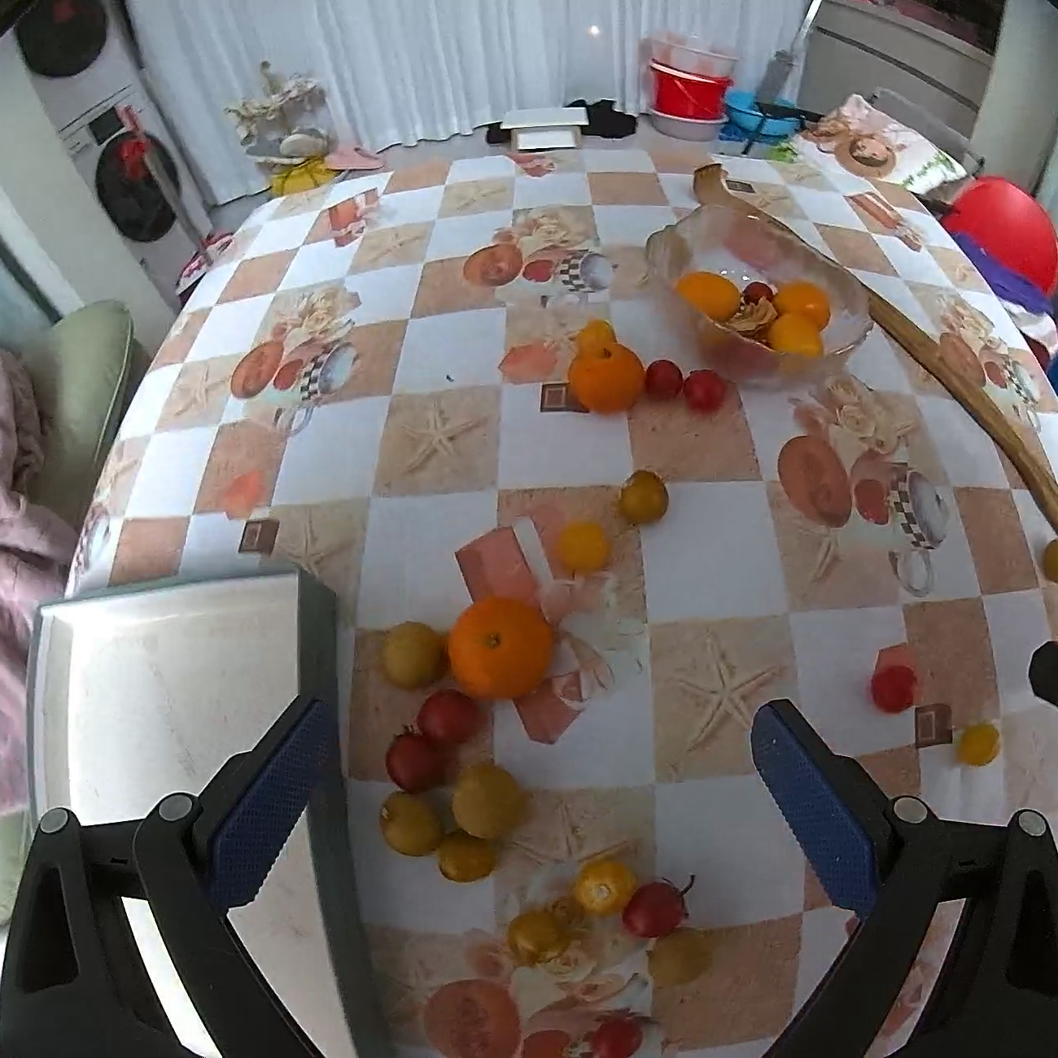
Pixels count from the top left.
(1) For the long wooden back scratcher and the yellow fruit near 411,828 to be equally far from the camera by moving only the yellow fruit near 411,828, should the yellow fruit near 411,828 go toward the camera or away from the camera?
Solution: away from the camera
(2) If the long wooden back scratcher were slid sideways to the farther side edge of the photo, which edge would it reach, left or right?
Solution: left
(3) Looking from the bottom of the picture upward, is the orange near 501,640 seen later than the long wooden back scratcher?
Solution: no
(4) To make the yellow fruit near 411,828's bounding box enclose the long wooden back scratcher as well, do you extend it on the left or right side?
Solution: right
(5) If you ran a tape measure from the lens to each object, which of the yellow fruit near 411,828 or the long wooden back scratcher would give the larger reading?
Solution: the long wooden back scratcher
